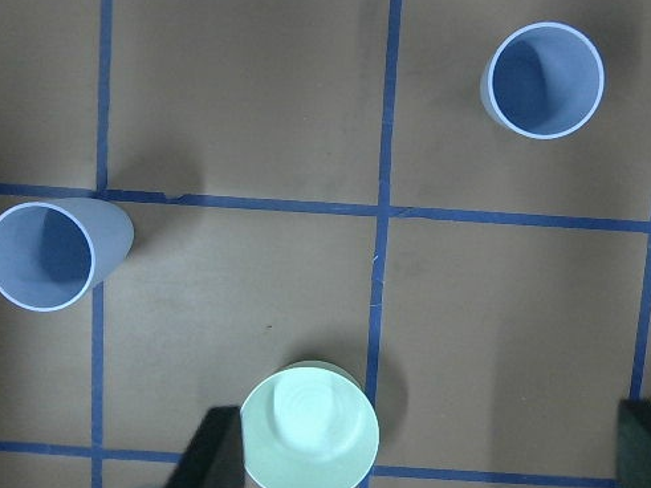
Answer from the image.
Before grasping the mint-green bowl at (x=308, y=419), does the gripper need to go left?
Yes.
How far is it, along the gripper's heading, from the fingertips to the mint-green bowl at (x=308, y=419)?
14.7 inches.
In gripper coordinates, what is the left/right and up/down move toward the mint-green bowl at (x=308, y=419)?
Left: 3.2 inches and down: 7.2 inches.
